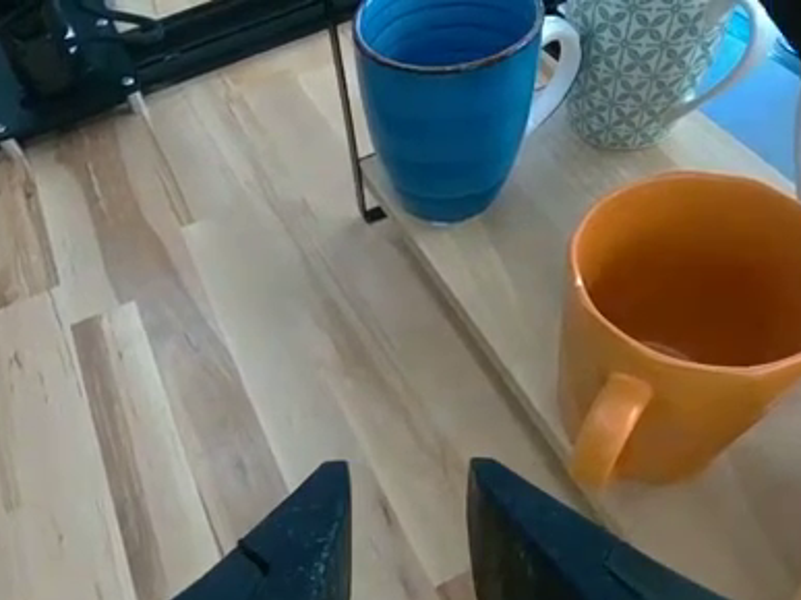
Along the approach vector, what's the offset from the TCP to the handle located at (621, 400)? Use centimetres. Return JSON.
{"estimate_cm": 9.7}
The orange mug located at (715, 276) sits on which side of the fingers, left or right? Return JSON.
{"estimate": "right"}
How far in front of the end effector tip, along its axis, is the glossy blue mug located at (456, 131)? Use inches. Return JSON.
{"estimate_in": 9.2}
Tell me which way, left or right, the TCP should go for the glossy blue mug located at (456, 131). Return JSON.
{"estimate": "right"}
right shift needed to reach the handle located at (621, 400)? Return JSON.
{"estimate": true}
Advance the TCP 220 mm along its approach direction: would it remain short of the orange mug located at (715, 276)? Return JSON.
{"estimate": false}
